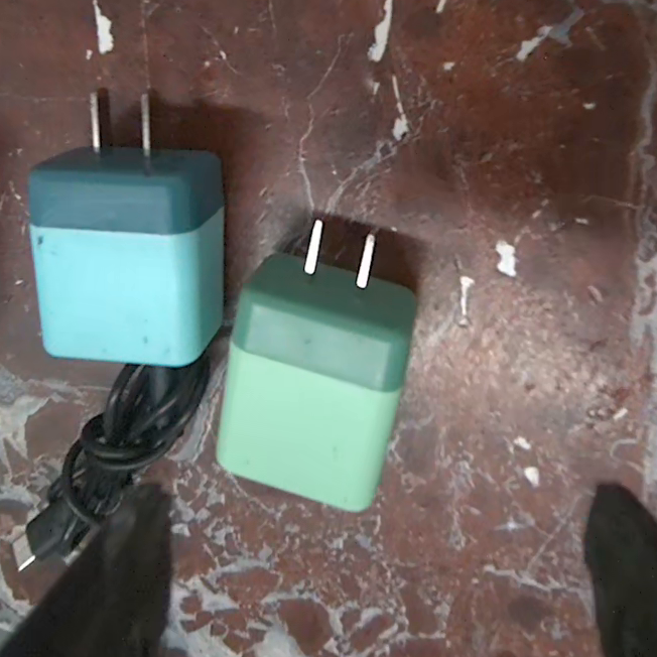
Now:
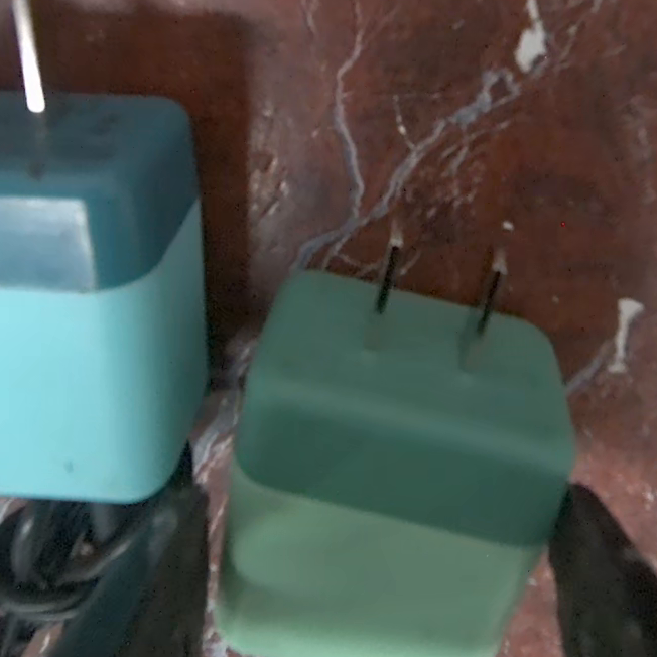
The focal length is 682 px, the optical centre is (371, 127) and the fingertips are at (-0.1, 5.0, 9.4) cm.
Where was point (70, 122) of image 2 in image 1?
[160, 158]
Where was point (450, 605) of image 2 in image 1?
[348, 434]
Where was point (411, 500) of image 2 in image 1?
[324, 362]
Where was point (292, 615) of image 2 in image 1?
[260, 444]
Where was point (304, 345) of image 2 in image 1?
[273, 277]
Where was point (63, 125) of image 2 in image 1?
[158, 159]
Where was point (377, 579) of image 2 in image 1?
[308, 417]
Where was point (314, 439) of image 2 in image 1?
[277, 328]
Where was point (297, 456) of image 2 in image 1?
[268, 338]
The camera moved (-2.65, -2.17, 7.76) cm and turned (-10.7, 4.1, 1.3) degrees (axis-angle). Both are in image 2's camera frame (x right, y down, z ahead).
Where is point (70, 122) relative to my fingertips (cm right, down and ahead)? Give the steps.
Same point in image 1: (160, 158)
Lens distortion: small
Corrected for the turn = (160, 158) rotated by (10.7, -4.1, -1.3) degrees = (102, 35)
Parallax in y = 35 - 122 = -87 px
Pixels from centre = 35 - 127 = -92 px
Depth = (focal length * move down - pixels from centre * move ahead) / parallax = (682 * (-2.17) - (-92) * 7.76) / (-87) = (-1479.94 - (-713.92)) / (-87) = -766.02 / (-87) = 8.8 cm
Right of the camera = (x - centre x) * depth / focal length = (70 - 371) * 8.8 / 682 = -3.9 cm
Down from the camera = (y - centre y) * depth / focal length = (122 - 127) * 8.8 / 682 = -0.1 cm
Offset = (right, down, depth) - fingertips = (-3.9, -0.1, 8.8) - (-0.1, 5.0, 9.4) = (-3.8, -5.1, -0.6) cm
Between the fingers? no
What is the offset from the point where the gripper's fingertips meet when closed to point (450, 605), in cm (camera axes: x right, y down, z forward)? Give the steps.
Same point in image 1: (348, 434)
Lens distortion: small
Corrected for the turn = (348, 434) rotated by (10.7, -4.1, -1.3) degrees = (307, 293)
Parallax in y = 293 - 605 = -312 px
Pixels from centre = 293 - 127 = 166 px
Depth = (focal length * move down - pixels from centre * move ahead) / parallax = (682 * (-2.17) - 166 * 7.76) / (-312) = (-1479.94 - 1288.16) / (-312) = -2768.1 / (-312) = 8.9 cm
Right of the camera ≈ 1.0 cm
Down from the camera ≈ 5.8 cm
Offset = (right, down, depth) - fingertips = (1.0, 5.8, 8.9) - (-0.1, 5.0, 9.4) = (1.1, 0.8, -0.5) cm
Between the fingers? yes
